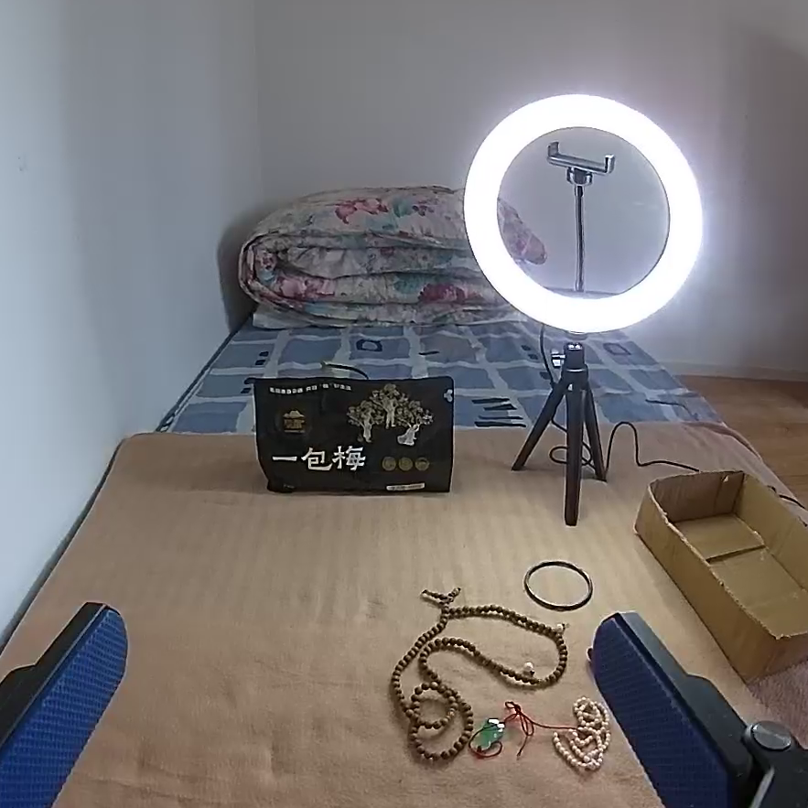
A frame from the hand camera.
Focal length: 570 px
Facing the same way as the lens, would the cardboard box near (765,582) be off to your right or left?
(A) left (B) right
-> B
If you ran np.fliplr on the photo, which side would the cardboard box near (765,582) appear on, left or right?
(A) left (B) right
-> A
